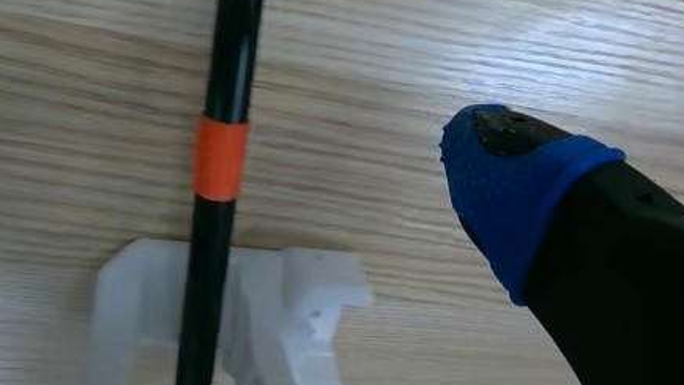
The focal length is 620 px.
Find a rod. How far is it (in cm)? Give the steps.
Pixel: (235, 41)
Edge pixels: (209, 77), (250, 82)
Size in pixels = sqrt((250 - 209)^2 + (82 - 77)^2) = 41 px
Actual size ≈ 1.0 cm
Distance = focal length * actual size / size in pixels = 620 * 1.0 / 41 = 15.1 cm
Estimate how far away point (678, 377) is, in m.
0.065
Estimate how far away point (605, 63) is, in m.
0.191
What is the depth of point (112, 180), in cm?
18.7
